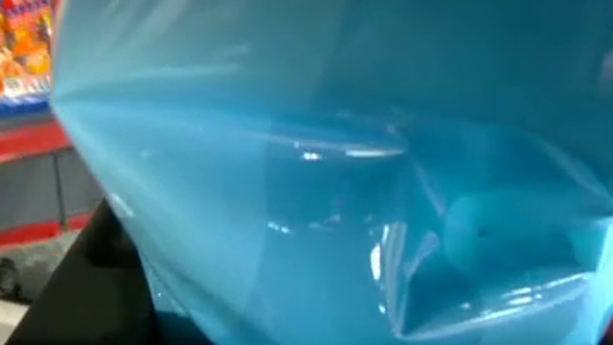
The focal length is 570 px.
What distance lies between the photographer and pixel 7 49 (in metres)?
0.644

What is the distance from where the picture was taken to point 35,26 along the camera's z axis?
654 millimetres

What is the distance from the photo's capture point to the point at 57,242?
1048 mm

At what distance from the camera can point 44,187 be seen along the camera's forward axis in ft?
3.297

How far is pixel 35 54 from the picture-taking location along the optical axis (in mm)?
645

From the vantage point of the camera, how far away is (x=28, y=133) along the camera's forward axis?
2.206ft

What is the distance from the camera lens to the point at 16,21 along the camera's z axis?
65.3cm

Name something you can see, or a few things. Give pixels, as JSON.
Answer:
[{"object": "lime-printed bag", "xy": [403, 69]}]
